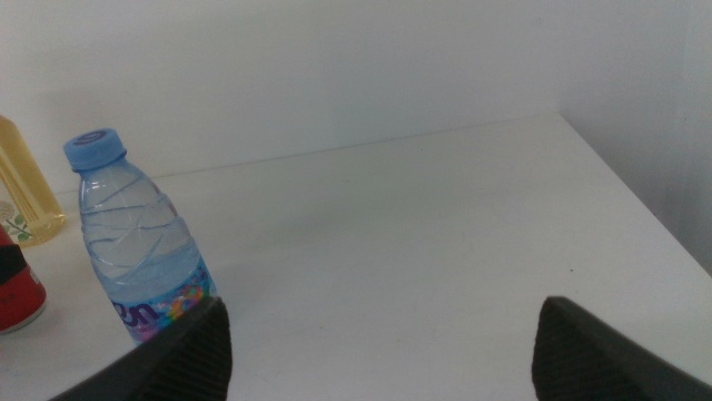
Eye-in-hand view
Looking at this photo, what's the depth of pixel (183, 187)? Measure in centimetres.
62.5 cm

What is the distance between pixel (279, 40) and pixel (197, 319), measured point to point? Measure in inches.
20.8 in

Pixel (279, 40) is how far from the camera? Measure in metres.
0.582 m

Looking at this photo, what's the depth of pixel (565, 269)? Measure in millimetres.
384 mm

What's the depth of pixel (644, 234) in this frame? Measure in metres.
0.403 m

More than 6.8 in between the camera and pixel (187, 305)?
Yep

